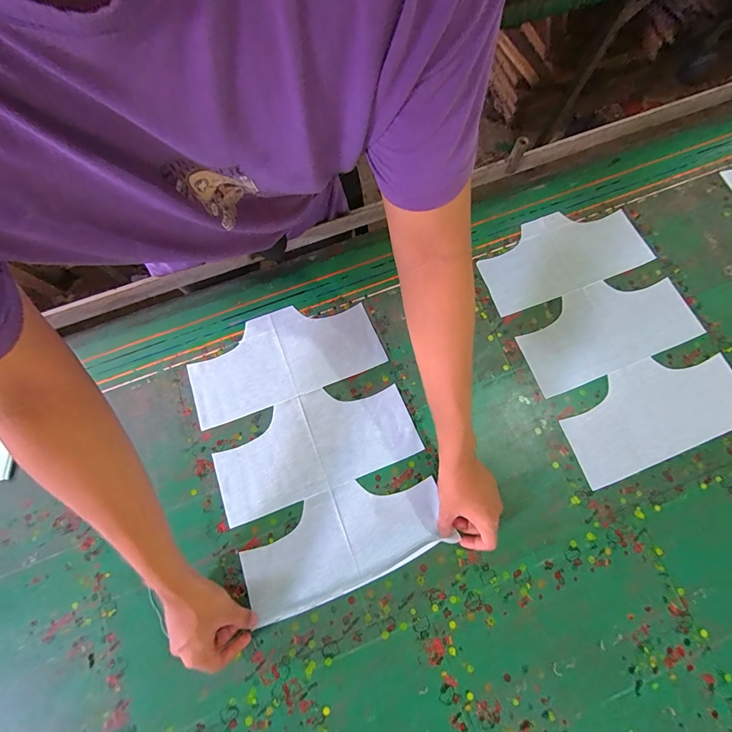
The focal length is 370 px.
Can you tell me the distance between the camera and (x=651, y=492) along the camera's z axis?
22.82 inches

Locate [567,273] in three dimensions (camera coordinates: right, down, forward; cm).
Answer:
(36.6, -16.8, 67.1)

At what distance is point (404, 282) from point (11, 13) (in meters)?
0.337

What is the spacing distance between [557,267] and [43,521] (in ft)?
3.093

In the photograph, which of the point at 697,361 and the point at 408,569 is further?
the point at 697,361

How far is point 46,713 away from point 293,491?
429 millimetres

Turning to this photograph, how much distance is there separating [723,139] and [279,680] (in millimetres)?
1270

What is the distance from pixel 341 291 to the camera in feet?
2.139

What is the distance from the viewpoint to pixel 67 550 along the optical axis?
1.802 feet

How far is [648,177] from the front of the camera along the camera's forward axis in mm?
745

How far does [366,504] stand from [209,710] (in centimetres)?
34.0

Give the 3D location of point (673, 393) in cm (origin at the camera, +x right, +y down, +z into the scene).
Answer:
(51.4, 4.7, 61.8)

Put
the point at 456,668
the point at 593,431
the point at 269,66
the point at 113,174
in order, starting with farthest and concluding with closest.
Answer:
the point at 593,431 > the point at 456,668 > the point at 113,174 > the point at 269,66

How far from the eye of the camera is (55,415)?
354 millimetres

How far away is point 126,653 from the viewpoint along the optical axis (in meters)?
0.521

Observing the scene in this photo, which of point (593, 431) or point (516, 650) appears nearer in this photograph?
point (516, 650)

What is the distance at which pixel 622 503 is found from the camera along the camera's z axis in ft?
1.875

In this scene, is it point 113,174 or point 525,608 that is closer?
point 113,174

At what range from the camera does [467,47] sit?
228mm

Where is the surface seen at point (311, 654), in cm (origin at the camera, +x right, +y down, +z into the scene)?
(-7.6, 40.4, 51.7)

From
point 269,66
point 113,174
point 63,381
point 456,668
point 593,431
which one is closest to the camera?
point 269,66

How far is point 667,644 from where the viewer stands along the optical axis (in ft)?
1.729

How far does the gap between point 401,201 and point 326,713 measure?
25.55 inches
